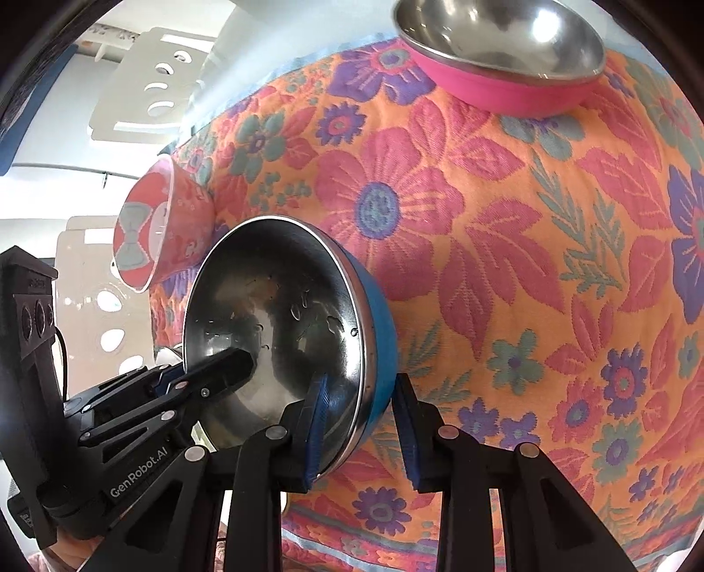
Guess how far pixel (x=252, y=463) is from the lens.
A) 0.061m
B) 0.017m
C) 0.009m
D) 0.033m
A
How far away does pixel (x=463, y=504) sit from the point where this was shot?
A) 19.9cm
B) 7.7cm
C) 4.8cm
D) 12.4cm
C
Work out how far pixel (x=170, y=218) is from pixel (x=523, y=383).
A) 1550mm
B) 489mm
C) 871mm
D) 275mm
D
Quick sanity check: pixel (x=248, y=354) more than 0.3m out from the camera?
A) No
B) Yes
A
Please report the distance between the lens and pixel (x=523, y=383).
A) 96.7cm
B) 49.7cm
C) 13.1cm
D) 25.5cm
C
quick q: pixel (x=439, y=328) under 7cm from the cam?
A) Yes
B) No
B
